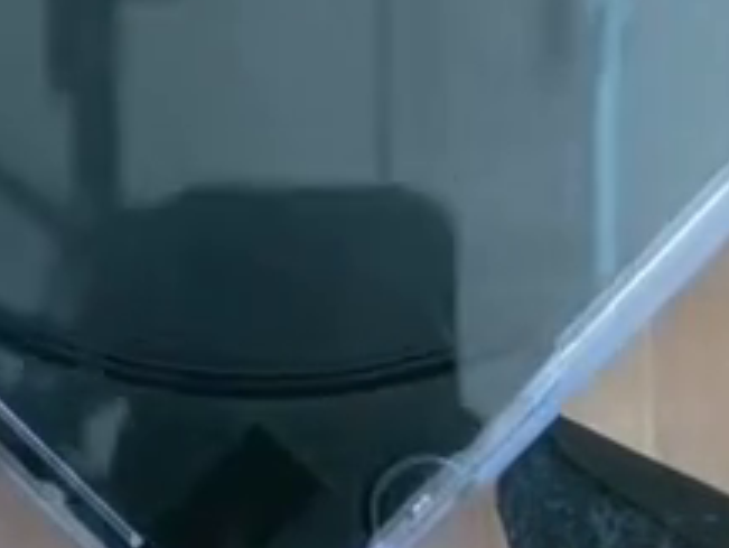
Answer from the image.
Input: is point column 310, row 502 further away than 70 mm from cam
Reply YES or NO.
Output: YES
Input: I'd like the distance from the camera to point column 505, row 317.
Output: 118 mm
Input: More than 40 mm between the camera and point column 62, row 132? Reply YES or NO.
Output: YES
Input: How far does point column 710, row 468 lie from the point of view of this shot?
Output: 126 mm
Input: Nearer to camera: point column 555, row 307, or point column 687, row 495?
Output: Point column 687, row 495
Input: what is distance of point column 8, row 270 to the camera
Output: 104 mm
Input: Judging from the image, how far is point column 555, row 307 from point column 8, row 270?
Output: 57 mm
